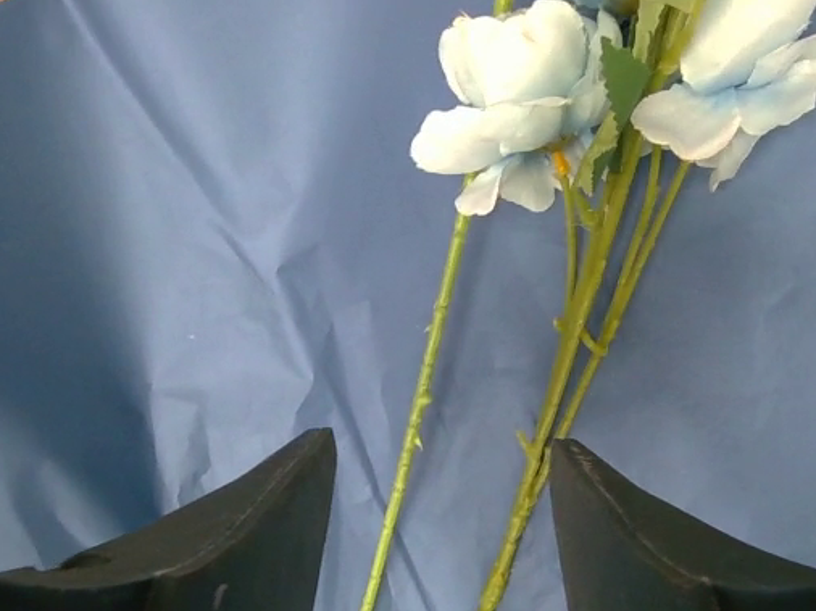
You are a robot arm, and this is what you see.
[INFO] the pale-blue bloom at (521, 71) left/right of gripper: Right
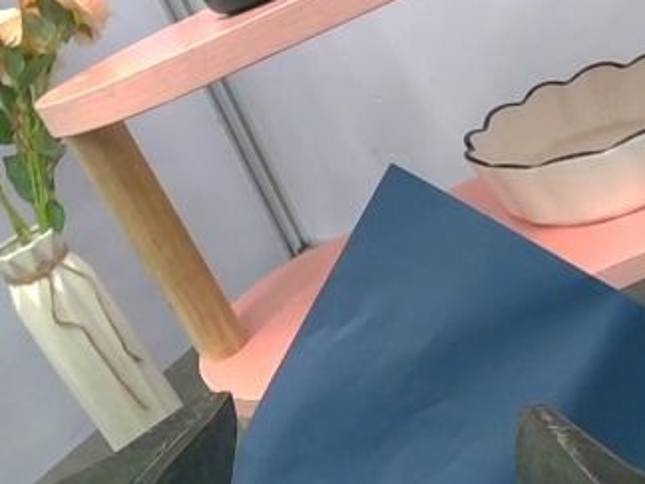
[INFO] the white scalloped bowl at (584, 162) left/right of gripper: Right
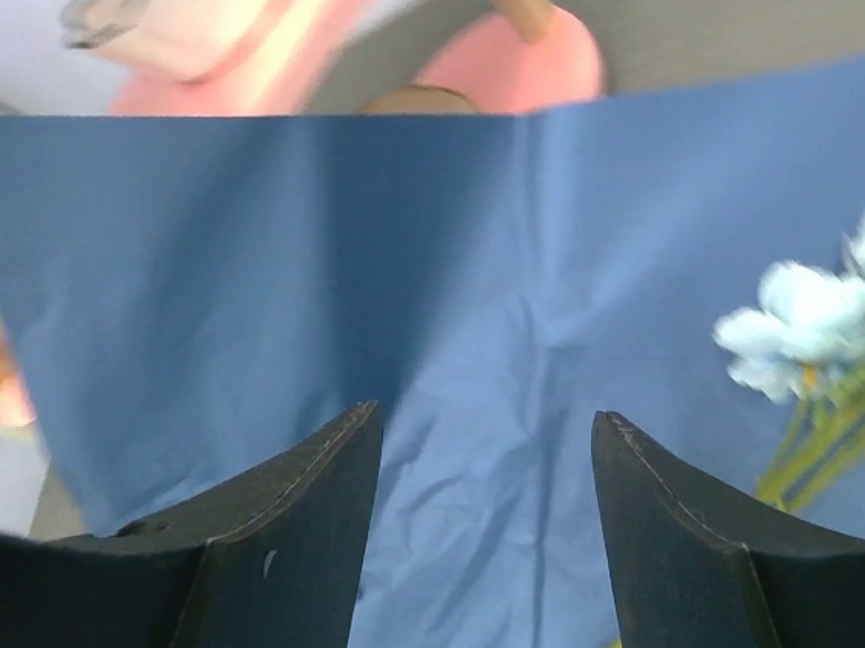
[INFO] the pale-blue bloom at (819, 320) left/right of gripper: Right
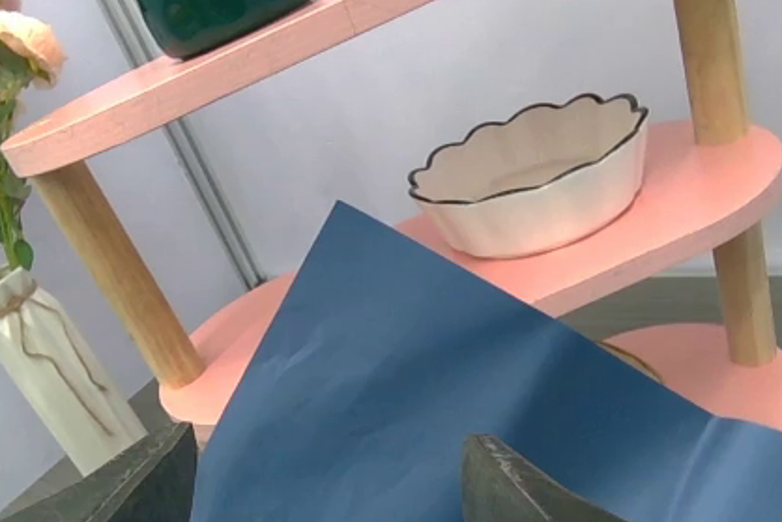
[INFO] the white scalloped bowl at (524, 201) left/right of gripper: Right
